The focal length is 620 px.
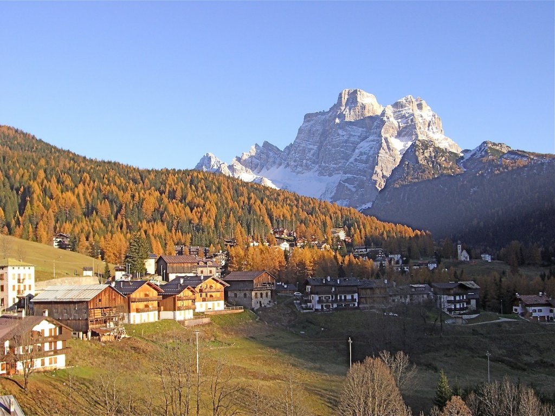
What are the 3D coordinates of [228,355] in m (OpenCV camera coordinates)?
(-5.54, 16.80, 70.44)

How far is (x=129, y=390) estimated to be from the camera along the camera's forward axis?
50.2m

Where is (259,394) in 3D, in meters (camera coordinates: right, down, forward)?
(-1.53, 16.26, 53.72)

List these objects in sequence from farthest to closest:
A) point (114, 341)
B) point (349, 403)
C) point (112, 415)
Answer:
point (114, 341), point (349, 403), point (112, 415)

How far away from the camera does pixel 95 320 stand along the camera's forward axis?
69938mm

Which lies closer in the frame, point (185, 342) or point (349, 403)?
point (349, 403)

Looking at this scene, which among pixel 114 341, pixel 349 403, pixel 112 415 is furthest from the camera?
pixel 114 341

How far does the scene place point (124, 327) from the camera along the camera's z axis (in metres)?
75.0

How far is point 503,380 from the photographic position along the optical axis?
6762 centimetres

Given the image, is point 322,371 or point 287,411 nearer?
point 287,411

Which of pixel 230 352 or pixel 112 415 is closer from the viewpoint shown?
pixel 112 415

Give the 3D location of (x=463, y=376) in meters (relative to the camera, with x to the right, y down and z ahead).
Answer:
(22.52, 20.35, 74.62)

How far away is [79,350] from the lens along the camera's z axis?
61.0 m

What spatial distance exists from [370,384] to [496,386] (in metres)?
12.3

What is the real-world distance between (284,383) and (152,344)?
56.4 feet

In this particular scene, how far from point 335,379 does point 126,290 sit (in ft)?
96.7

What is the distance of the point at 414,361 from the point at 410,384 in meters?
11.9

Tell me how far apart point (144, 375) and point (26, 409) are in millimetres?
13706

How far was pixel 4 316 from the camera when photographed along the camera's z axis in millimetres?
67438

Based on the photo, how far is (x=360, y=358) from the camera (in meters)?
78.8

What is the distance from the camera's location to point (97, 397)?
159 ft

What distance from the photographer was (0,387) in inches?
1847

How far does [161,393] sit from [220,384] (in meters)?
6.85
